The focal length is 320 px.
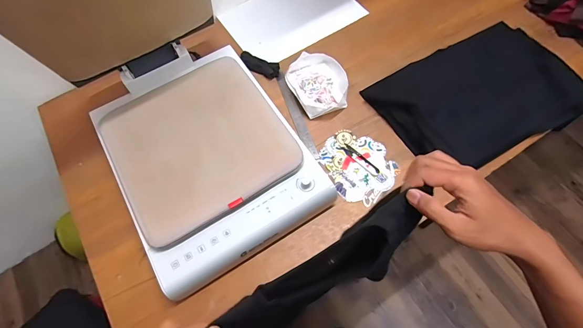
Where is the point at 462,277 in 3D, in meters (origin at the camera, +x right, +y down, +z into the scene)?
(0.753, 0.499, 1.422)

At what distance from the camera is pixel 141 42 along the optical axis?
83.5 centimetres

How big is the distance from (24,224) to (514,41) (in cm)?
228.4

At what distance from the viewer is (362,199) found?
0.79m

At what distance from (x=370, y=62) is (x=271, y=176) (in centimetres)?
51.4

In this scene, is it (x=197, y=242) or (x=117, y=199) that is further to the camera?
(x=117, y=199)

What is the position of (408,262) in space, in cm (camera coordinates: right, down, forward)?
(52.8, 44.3, 145.7)

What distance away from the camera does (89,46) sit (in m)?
0.76

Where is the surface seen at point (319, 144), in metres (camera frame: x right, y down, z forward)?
(0.075, -0.051, 0.866)

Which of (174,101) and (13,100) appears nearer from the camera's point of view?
(174,101)

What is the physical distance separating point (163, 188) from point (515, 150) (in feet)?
2.79

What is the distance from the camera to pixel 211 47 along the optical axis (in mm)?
1038

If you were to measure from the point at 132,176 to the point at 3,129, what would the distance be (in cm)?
151.0

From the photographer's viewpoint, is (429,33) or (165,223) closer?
(165,223)

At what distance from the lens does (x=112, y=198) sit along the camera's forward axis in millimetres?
841

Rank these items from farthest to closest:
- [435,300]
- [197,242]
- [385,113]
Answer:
[435,300] → [385,113] → [197,242]

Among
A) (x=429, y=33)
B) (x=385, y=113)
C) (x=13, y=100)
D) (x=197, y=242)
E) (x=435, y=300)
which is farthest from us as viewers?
(x=13, y=100)

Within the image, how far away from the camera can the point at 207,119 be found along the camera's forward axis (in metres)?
0.78

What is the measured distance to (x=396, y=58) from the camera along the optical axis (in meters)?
0.97

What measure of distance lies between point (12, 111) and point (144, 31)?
141.4 centimetres

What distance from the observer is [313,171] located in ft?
2.45

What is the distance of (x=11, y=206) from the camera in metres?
1.68

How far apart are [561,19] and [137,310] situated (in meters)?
1.36
